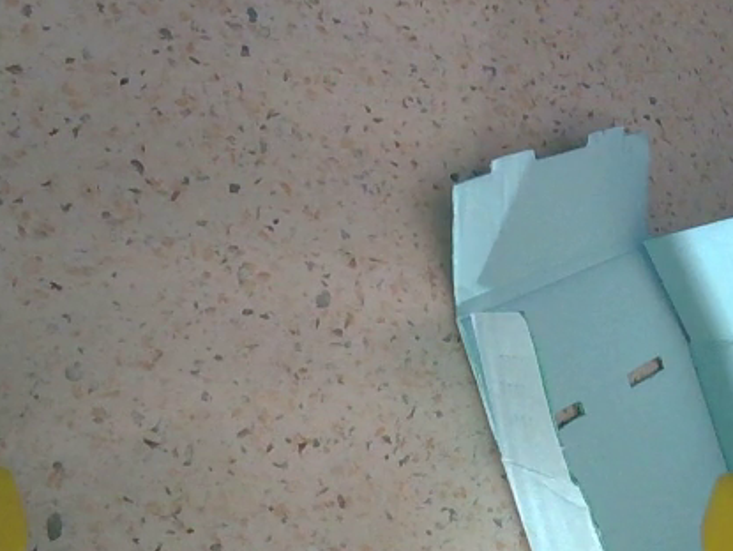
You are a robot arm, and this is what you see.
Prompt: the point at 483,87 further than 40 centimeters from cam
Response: no

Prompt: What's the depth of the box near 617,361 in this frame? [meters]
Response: roughly 0.244 meters

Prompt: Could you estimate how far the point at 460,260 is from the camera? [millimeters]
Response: roughly 209 millimeters

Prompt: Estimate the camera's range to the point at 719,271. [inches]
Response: roughly 9.4 inches

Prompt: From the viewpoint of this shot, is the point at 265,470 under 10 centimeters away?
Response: no

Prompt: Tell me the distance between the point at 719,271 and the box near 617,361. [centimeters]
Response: roughly 4.7 centimeters

